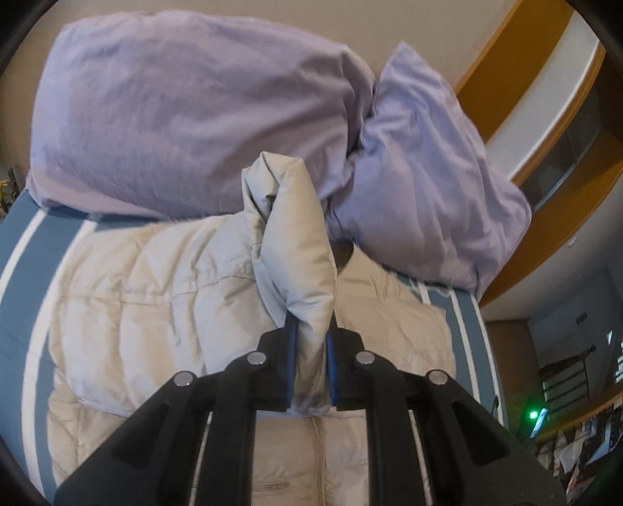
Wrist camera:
Give the pixel coordinates of the raised sleeve.
=> <299, 249>
What's the depth of the spot at <352, 102> in this frame, in inches? Leave out the unit.
=> 12.8
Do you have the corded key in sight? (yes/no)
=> No
Can you tell me whether the spot at <444, 206> or the spot at <504, 171> is closer to the camera?
=> spot at <444, 206>
